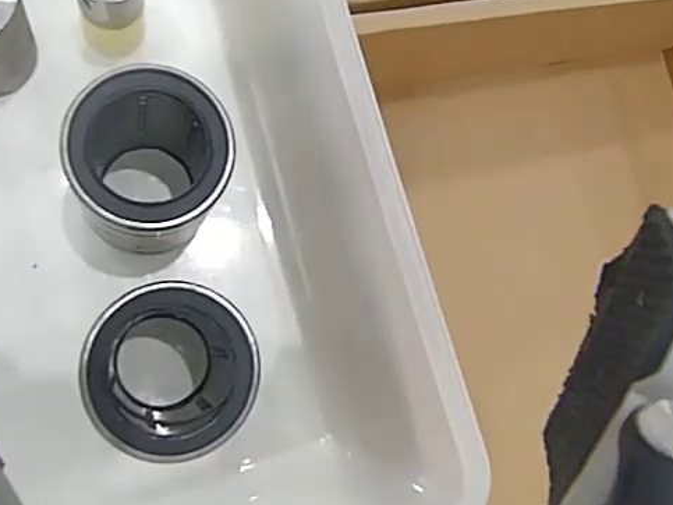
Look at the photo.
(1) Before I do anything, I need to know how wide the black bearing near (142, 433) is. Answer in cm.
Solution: 5.0 cm.
